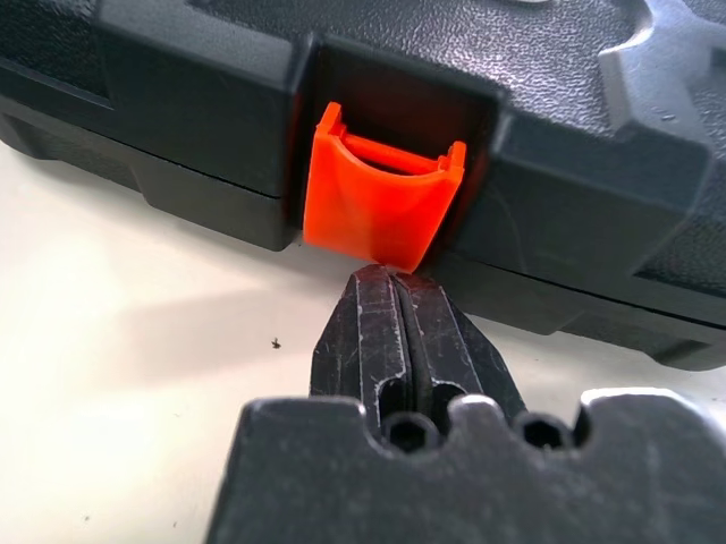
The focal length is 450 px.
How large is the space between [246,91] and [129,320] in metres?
0.067

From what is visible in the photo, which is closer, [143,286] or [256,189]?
[256,189]

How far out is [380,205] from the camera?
80 mm

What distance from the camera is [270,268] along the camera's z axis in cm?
12.1

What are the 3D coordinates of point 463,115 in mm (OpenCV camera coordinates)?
(18, -25, 73)

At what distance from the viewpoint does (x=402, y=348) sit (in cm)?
6.6

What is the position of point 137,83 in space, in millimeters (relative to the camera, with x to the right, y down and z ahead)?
(-37, -32, 76)

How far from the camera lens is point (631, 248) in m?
0.075

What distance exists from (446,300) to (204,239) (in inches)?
2.90

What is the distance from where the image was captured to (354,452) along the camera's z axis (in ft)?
0.159

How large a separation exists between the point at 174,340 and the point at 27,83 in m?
0.060

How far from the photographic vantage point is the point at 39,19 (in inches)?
3.05

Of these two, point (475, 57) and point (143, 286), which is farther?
point (143, 286)

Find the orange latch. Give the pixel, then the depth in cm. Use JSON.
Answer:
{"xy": [382, 198], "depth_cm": 7.8}

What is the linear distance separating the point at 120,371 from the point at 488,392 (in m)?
0.084

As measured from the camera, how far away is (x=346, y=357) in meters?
0.066

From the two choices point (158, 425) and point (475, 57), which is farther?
point (158, 425)

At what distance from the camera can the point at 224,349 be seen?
0.109 m
